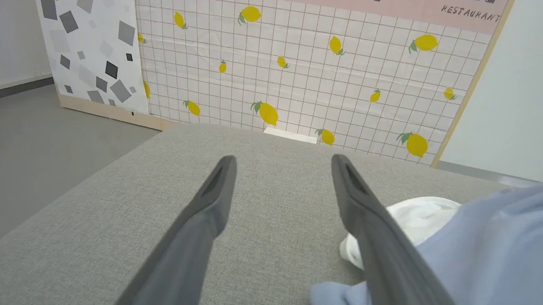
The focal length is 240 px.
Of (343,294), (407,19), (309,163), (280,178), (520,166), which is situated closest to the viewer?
(343,294)

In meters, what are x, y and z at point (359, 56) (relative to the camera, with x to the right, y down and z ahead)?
(0.305, -0.335, 0.812)

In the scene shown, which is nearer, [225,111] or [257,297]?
[257,297]

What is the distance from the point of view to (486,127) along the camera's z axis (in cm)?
97.6

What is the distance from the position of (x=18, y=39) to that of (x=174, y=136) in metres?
1.64

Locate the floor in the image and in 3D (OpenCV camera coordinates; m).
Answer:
(33, 140), at (-1.036, -0.053, 1.014)

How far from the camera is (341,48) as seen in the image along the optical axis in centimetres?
81.4

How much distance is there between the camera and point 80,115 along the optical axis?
124.0 centimetres

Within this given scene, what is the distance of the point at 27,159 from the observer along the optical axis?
0.91m

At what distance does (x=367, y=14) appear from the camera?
749mm

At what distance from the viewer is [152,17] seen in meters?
0.91

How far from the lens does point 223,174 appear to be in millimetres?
96

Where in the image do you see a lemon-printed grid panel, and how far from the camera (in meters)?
(304, 76), 0.886 meters

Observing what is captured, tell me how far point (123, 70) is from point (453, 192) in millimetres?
1256

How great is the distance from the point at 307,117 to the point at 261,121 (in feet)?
0.66

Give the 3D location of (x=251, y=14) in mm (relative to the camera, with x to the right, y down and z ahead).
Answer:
(-70, -489, 827)

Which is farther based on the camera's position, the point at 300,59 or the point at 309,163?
the point at 300,59

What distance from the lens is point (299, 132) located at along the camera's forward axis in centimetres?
100.0

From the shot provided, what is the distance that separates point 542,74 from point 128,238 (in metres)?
1.37
